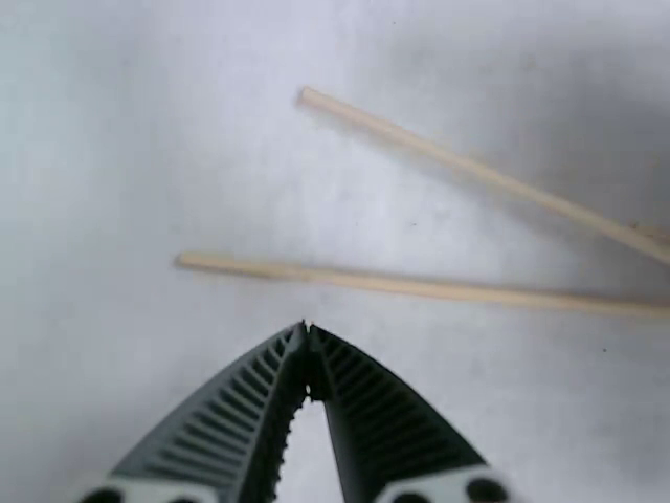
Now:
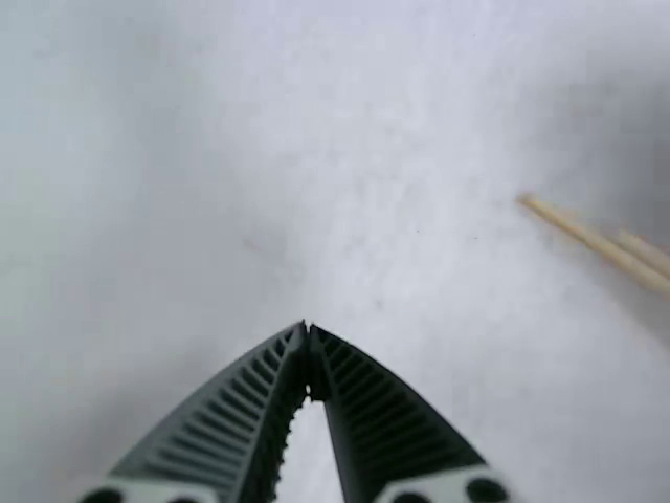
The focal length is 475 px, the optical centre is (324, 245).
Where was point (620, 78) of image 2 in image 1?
[547, 46]
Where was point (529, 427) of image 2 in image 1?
[487, 397]
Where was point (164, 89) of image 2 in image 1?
[102, 103]
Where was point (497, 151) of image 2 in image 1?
[433, 131]
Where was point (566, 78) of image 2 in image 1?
[494, 52]
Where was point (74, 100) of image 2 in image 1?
[16, 123]
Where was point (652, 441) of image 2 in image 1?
[611, 401]
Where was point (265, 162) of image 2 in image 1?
[208, 166]
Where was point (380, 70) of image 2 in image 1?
[311, 63]
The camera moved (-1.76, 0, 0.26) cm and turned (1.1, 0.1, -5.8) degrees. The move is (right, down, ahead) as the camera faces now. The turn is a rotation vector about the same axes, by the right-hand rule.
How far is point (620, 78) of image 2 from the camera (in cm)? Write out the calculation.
Match in image 1: (547, 46)
Lens distortion: small
Without the rotation = (547, 46) rotated by (-1.1, -0.1, 5.8) degrees = (563, 80)
Disparity in x = 563 - 620 = -57 px
Pixels from centre = 563 - 324 = 239 px
Depth = (focal length · move right - pixels from centre · move ahead) / disparity = (475 · (-1.76) - 239 · 0.26) / (-57) = (-836 - 62.14) / (-57) = -898.14 / (-57) = 15.8 cm
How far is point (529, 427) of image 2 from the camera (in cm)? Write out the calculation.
Match in image 1: (487, 397)
Lens distortion: small
Without the rotation = (487, 397) rotated by (-1.1, -0.1, 5.8) degrees = (470, 423)
Disparity in x = 470 - 529 = -59 px
Pixels from centre = 470 - 324 = 146 px
Depth = (focal length · move right - pixels from centre · move ahead) / disparity = (475 · (-1.76) - 146 · 0.26) / (-59) = (-836 - 37.96) / (-59) = -873.96 / (-59) = 14.8 cm
